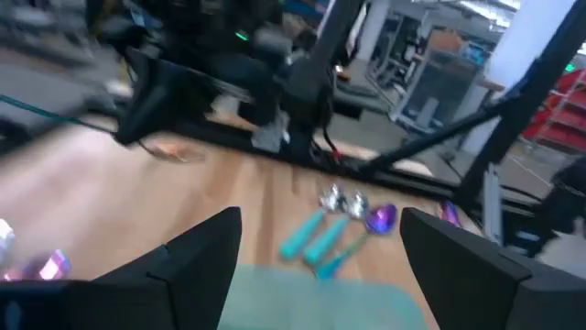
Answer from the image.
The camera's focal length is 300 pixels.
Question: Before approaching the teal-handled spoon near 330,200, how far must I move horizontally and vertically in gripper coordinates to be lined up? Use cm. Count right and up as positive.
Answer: (4.5, -15.4)

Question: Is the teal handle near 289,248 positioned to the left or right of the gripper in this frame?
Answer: left

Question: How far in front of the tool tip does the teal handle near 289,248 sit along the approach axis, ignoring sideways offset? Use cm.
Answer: 20.4

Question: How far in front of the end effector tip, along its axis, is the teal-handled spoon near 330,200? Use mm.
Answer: 328

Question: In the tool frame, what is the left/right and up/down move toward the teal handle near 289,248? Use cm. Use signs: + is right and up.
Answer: (-1.8, -15.7)

